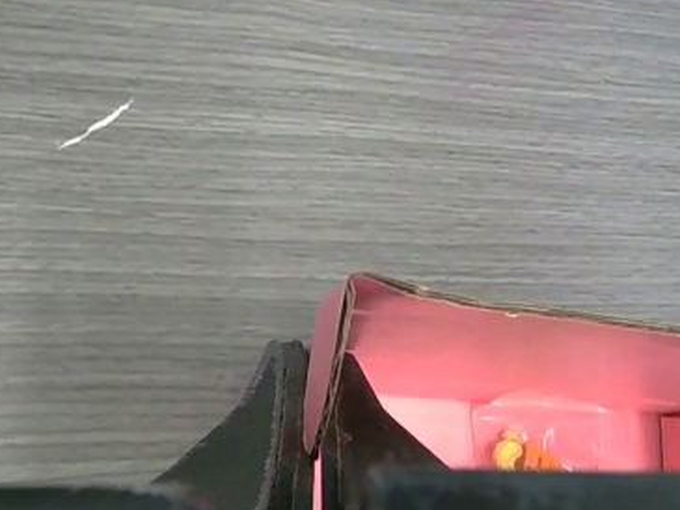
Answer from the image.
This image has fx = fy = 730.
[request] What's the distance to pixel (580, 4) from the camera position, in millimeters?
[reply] I'd say 265 mm.
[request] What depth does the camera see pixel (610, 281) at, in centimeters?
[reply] It's about 23.9 cm away.
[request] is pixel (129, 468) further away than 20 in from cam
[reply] No
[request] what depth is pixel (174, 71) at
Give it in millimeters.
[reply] Its depth is about 223 mm.
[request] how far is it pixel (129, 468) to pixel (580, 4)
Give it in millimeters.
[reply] Around 217 mm, point to point.
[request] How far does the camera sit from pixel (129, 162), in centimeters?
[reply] Close to 21.3 cm.
